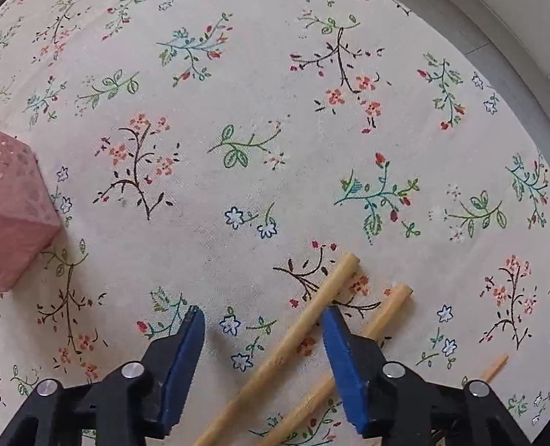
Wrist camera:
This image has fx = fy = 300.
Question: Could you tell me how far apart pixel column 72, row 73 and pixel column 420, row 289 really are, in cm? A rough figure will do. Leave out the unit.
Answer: 24

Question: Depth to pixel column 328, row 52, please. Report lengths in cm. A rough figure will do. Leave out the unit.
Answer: 14

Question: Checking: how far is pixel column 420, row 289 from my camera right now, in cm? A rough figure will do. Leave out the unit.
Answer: 13

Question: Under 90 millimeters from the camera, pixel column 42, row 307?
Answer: no

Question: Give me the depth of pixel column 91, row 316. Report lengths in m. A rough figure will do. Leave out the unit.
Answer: 0.13

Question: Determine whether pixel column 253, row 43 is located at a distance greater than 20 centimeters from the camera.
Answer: no

